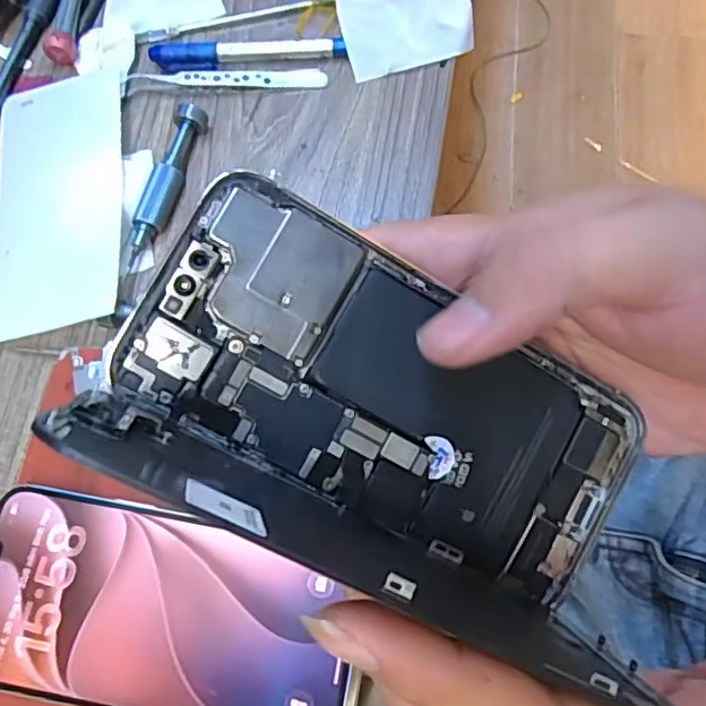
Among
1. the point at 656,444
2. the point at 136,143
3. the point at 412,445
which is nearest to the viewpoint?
the point at 412,445

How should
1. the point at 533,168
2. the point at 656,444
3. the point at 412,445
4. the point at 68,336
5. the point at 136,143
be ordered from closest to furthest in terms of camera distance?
the point at 412,445 → the point at 656,444 → the point at 68,336 → the point at 136,143 → the point at 533,168

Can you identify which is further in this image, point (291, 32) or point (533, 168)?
point (533, 168)

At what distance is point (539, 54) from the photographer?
123.6 centimetres

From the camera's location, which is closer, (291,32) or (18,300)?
(18,300)

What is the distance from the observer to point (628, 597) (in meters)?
0.414

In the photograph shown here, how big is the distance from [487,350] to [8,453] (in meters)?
0.255

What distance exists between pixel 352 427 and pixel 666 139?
1.238 m

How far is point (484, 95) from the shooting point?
3.918ft

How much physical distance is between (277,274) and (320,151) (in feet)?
0.654

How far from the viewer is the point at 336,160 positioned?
35.3 cm

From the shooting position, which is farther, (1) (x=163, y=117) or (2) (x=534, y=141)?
(2) (x=534, y=141)

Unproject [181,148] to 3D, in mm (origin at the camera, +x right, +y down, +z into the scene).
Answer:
(-93, -110, 351)

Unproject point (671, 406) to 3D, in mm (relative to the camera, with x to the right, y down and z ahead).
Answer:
(97, 16, 202)

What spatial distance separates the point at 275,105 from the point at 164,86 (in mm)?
64

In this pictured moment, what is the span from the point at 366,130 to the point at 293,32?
0.281 ft

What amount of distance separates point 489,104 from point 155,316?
1.153 meters

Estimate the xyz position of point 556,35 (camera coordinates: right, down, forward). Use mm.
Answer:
(391, -613, 1252)

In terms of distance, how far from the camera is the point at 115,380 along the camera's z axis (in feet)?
0.565

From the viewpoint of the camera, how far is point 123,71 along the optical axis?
1.209 feet

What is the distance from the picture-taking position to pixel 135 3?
0.388m

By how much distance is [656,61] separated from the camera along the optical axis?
3.977 feet

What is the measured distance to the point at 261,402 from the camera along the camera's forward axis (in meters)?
0.179
